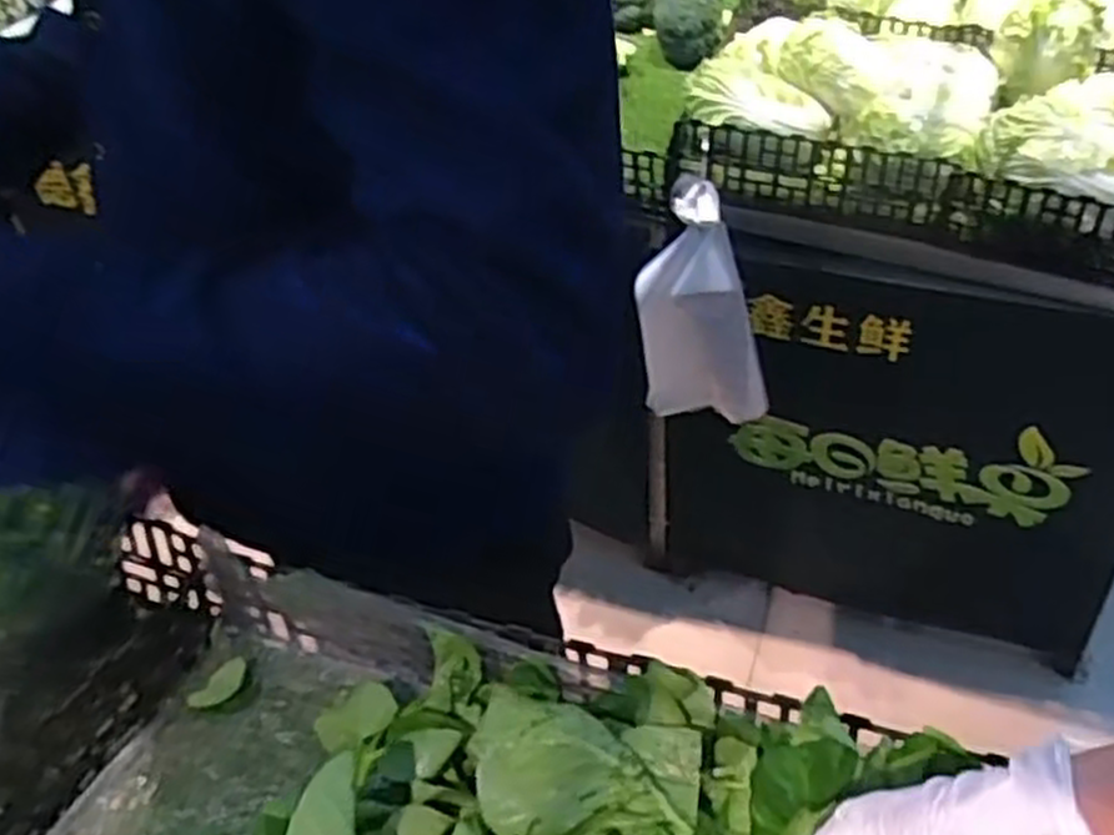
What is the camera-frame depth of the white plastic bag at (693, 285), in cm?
132.2
